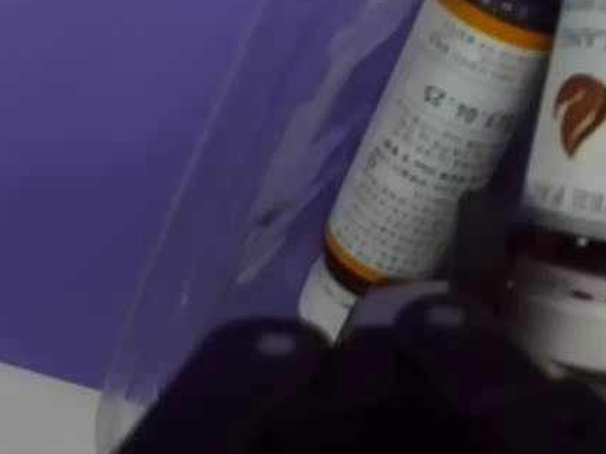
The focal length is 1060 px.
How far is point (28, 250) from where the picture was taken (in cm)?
24.2

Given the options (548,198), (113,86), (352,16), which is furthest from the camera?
(113,86)

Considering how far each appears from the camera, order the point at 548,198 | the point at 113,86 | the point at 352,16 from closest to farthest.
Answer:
the point at 548,198 < the point at 352,16 < the point at 113,86

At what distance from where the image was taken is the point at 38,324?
0.25 metres

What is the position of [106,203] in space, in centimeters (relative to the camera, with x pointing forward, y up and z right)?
(23.1, 0.5, -3.9)

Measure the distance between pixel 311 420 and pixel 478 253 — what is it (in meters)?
0.04

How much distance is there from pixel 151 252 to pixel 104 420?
49 mm

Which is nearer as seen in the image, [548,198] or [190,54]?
[548,198]

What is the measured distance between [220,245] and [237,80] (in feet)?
0.12

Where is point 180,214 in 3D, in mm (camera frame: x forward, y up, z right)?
(228, 3, -24)

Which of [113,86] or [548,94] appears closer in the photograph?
[548,94]

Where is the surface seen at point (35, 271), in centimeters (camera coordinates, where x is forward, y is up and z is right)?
(24.4, -0.9, -5.6)

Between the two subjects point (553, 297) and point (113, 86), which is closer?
point (553, 297)

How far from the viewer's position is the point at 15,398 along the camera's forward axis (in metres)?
0.27

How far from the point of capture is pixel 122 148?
22.3cm

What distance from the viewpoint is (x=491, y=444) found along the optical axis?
96mm

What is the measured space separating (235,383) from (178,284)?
0.12 m

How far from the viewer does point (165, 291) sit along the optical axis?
23.9 cm

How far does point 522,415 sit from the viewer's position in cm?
9.7

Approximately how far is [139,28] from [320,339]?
0.11 meters

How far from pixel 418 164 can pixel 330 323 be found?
0.04 meters

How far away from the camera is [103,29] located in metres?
0.21

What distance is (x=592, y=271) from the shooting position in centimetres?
15.6
